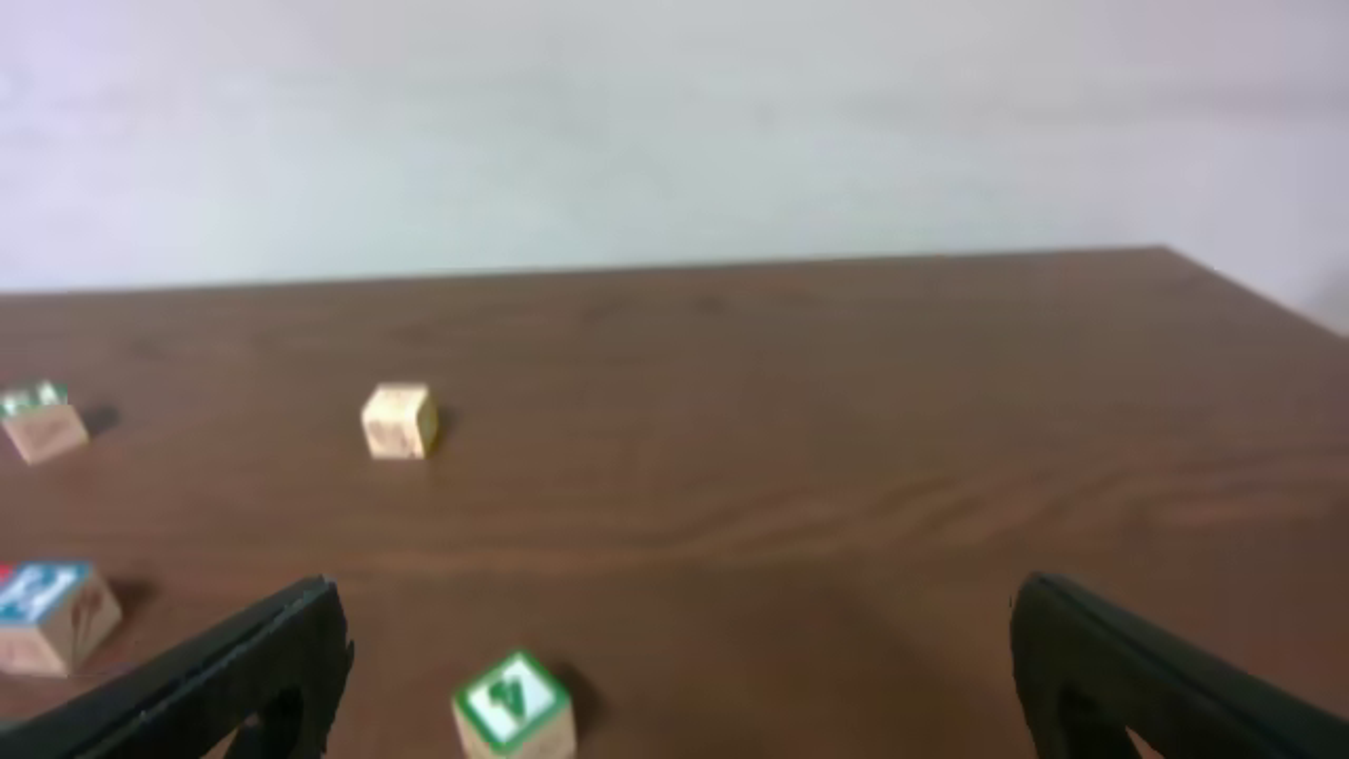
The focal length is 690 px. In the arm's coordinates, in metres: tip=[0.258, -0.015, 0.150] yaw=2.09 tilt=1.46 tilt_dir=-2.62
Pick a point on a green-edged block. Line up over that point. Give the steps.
Green-edged block: at (45, 399)
Going straight down, the gripper lands: below the picture
Error right in the picture ~ -0.351 m
Error up in the picture ~ 0.249 m
Picture right, in the arm's axes = (cos(yaw), sin(yaw)) = (cos(2.09), sin(2.09)) = (-0.496, 0.868)
Picture up, in the arm's axes = (-sin(yaw), cos(yaw)) = (-0.868, -0.496)
Move = error right * picture right + error up * picture up = -0.351 * (-0.496, 0.868) + 0.249 * (-0.868, -0.496) = (-0.042, -0.428) m
Target = tip + move = (0.258, -0.015) + (-0.042, -0.428) = (0.216, -0.443) m
Distance to move = sqrt((-0.042)**2 + (-0.428)**2) = 0.430 m
Lined up before the move (within 0.02 m)? 0.430 >= 0.02, so no
